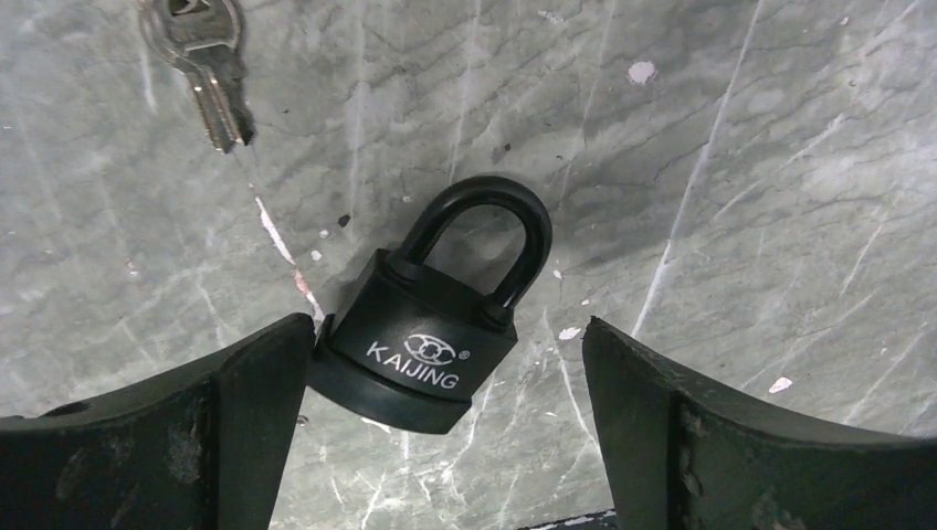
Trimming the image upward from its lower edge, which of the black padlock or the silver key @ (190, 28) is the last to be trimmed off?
the silver key

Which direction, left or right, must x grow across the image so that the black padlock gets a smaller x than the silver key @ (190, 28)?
left

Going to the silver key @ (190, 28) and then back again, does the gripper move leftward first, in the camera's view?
yes

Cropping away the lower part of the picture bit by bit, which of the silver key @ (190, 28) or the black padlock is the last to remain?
the silver key

